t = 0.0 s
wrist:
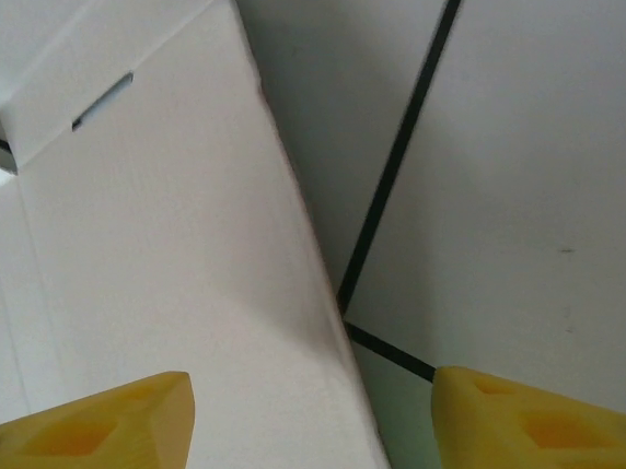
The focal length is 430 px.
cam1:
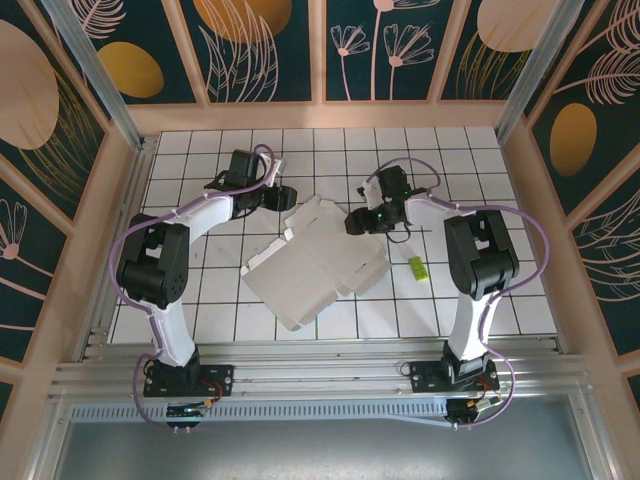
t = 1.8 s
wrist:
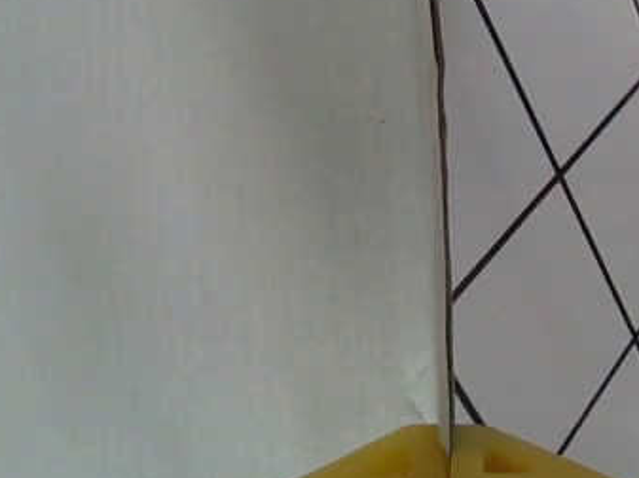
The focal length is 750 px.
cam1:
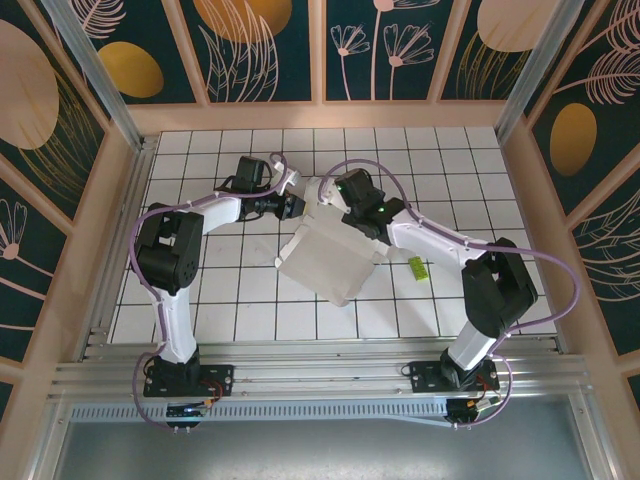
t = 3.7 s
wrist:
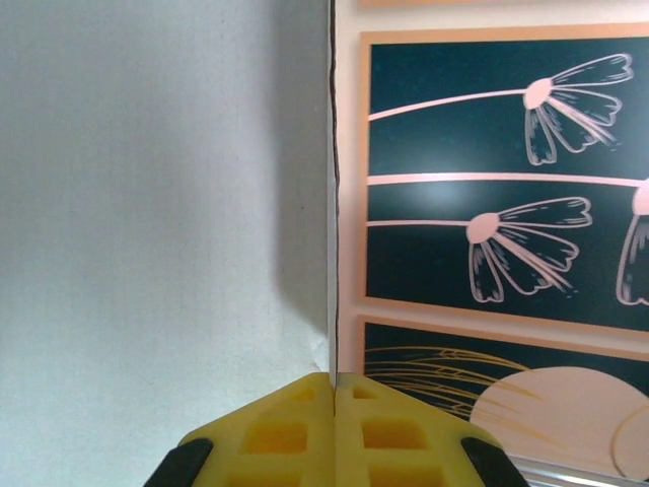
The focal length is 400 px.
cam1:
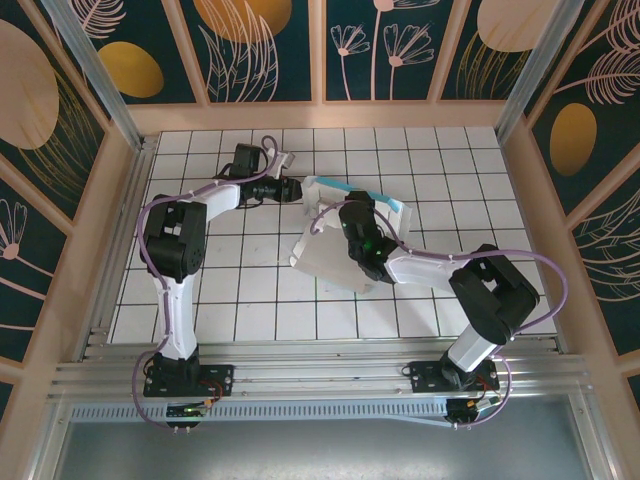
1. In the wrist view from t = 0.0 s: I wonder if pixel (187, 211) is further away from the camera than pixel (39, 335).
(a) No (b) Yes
a
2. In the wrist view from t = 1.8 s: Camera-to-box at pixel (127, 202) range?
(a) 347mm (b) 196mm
b
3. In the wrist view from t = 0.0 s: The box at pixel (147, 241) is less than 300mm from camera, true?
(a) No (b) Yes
b
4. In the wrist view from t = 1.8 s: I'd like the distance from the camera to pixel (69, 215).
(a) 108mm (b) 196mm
b
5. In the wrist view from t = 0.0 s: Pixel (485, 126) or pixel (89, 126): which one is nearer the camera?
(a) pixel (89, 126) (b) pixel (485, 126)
b
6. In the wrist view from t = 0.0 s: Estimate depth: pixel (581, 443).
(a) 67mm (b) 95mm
a
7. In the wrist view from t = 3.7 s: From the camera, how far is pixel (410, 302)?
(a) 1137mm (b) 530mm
b
